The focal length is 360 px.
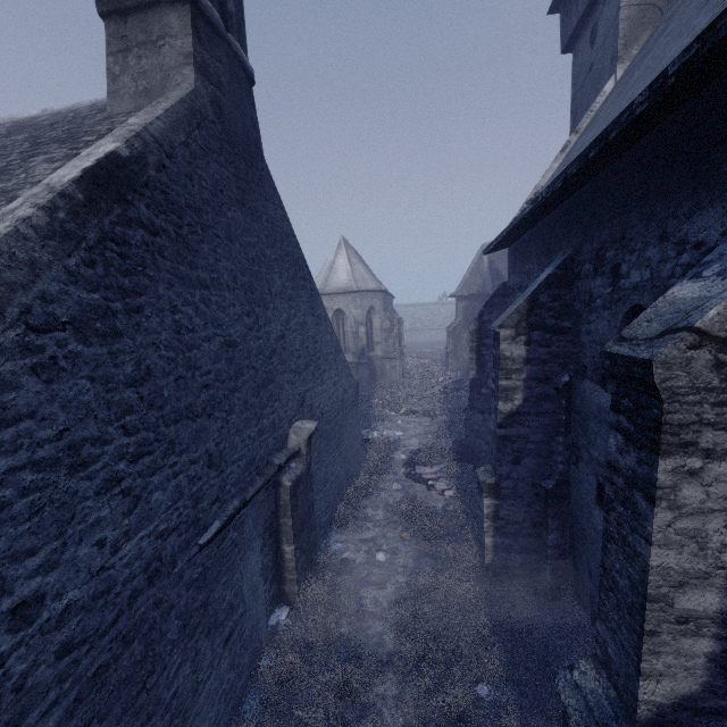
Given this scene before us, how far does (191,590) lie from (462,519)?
7007 mm

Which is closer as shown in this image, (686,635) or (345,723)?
(686,635)

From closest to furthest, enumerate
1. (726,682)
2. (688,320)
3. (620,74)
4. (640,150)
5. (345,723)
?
(688,320), (726,682), (640,150), (345,723), (620,74)

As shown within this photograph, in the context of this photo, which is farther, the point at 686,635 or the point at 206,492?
the point at 206,492

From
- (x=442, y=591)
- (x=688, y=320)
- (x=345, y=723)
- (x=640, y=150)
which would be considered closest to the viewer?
(x=688, y=320)

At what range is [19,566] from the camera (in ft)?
7.38

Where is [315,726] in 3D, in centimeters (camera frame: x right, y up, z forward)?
(-62, -466, 466)

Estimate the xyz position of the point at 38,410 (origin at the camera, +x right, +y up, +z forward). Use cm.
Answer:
(-216, -31, 241)

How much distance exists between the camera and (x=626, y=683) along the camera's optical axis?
261 centimetres

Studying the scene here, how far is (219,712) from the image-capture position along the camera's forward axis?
4461mm

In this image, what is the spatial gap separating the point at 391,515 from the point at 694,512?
8301 mm

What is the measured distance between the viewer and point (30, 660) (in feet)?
7.52

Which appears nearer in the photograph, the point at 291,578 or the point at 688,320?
the point at 688,320

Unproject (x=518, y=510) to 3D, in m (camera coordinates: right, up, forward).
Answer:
(2.87, -2.72, 6.73)

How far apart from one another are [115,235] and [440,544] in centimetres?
815

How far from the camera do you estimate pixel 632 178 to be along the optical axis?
432 centimetres

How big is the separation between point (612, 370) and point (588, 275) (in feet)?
11.4

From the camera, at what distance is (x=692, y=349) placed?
85.0 inches

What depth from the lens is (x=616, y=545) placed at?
9.07 ft

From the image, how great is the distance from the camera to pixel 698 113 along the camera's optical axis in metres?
3.27

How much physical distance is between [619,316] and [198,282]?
5.32 m

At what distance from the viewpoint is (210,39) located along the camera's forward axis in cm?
505

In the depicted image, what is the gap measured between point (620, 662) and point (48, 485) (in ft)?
14.0
